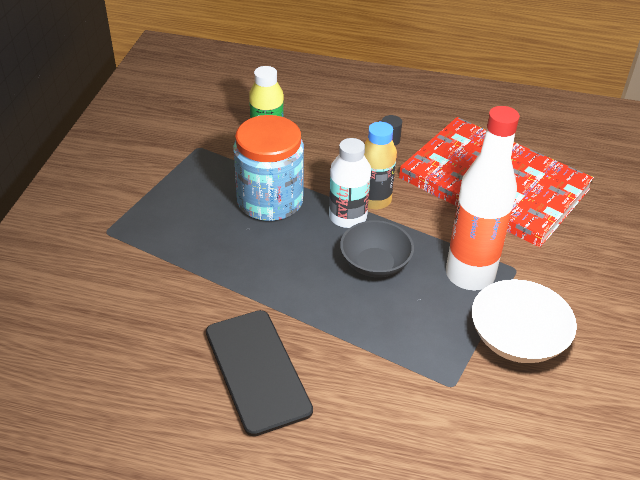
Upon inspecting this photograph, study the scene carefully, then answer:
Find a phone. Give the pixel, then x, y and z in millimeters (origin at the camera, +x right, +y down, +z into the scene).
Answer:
[258, 373], at (-65, 141, 876)

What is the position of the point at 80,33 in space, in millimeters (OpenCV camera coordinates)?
(-380, -328, 1317)

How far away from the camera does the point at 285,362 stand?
88.8 cm

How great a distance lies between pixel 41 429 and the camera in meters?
0.832

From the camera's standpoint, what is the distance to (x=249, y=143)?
39.05 inches

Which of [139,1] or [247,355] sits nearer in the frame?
[247,355]

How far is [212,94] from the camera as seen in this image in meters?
1.256

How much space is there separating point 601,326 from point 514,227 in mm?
168

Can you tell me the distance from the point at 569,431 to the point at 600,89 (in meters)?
1.782

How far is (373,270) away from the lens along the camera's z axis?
3.139ft

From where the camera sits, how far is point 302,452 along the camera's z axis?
0.819m

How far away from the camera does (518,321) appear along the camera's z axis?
94.1 centimetres

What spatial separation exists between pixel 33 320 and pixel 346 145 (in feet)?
1.352

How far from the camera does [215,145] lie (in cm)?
116.7

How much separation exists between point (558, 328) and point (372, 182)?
291mm

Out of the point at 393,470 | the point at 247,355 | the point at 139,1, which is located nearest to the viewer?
the point at 393,470

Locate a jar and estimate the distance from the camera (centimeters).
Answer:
(269,167), 99.0 centimeters

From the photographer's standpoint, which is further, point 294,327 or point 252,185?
point 252,185

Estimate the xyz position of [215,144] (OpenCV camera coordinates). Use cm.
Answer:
(-14.7, -13.5, 116.9)
